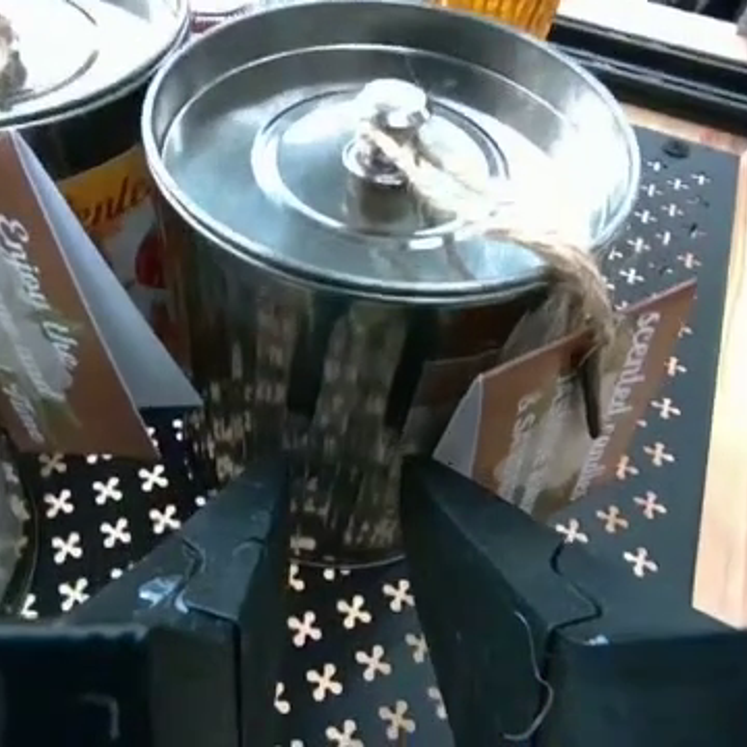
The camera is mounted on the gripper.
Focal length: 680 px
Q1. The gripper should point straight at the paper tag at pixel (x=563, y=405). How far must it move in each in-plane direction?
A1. Right by 0.028 metres; up by 0.020 metres.

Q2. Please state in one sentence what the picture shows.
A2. The picture shows a pair of black gripper jaws positioned at a silver lidded tin that has twine tied to its knob and stands on a dark perforated surface.

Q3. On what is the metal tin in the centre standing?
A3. The metal tin is standing on a dark surface with flower-shaped perforations.

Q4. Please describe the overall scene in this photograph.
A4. A shiny metal tin with a knobbed lid stands on a dark surface perforated with flower-like cutouts, and the two black jaws of a gripper extend towards it from the bottom of the view. Twine is tied to the lid's knob, and folded brown cards with white lettering are visible on either side. Another lidded container is partly visible at the upper left.

